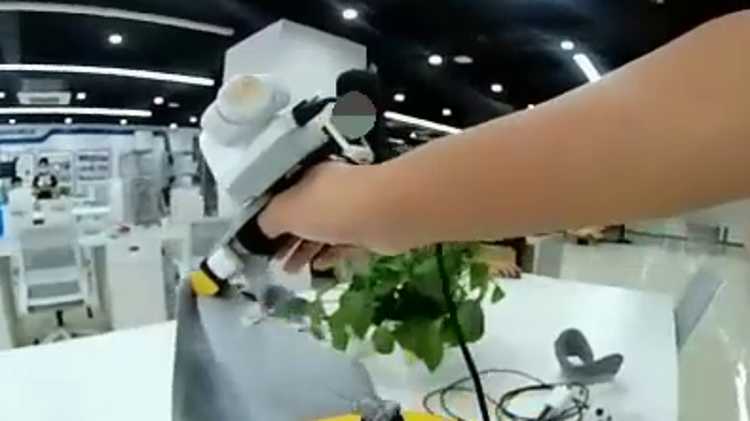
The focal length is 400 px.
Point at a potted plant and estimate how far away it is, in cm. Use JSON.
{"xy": [393, 306], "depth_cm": 74.4}
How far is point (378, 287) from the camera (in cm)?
75.5
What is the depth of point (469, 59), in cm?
431.2
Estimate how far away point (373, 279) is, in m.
0.773
